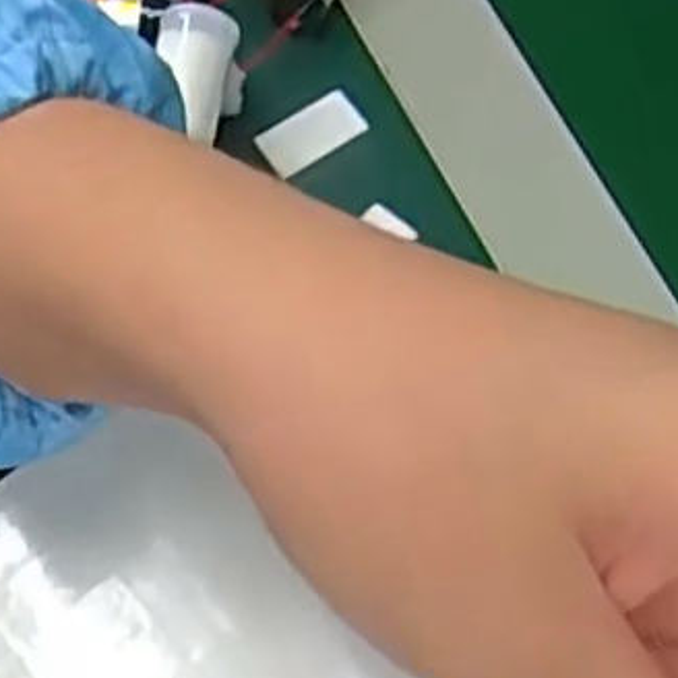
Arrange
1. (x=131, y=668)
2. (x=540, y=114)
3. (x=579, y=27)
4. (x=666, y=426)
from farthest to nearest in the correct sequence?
(x=579, y=27), (x=540, y=114), (x=131, y=668), (x=666, y=426)

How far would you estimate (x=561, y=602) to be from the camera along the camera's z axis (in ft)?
0.66

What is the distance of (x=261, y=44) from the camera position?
0.39m

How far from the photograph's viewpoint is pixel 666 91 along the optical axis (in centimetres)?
57.0

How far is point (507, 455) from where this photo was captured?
0.20m

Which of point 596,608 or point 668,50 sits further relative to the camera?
point 668,50

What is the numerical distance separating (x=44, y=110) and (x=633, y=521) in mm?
123

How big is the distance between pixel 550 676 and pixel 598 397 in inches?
1.71

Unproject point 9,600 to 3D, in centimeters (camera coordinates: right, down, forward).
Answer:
(-8.1, 6.4, 33.2)

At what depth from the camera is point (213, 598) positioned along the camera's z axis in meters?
0.34

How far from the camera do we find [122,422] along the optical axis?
34.3 centimetres

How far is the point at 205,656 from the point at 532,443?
16.2 centimetres

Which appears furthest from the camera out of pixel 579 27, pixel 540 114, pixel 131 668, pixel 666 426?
pixel 579 27

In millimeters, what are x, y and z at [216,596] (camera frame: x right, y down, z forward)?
(-31, 64, 335)

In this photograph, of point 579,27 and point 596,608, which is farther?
point 579,27

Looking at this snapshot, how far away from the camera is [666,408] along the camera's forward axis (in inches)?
7.77

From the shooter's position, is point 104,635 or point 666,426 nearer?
point 666,426

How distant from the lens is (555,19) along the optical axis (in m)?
0.55

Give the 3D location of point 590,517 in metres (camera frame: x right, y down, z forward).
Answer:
(0.037, 0.026, 0.197)

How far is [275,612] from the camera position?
0.33m

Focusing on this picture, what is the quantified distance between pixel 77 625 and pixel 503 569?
0.536 feet

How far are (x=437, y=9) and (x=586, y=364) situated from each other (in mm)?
243

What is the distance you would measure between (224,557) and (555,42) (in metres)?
0.30
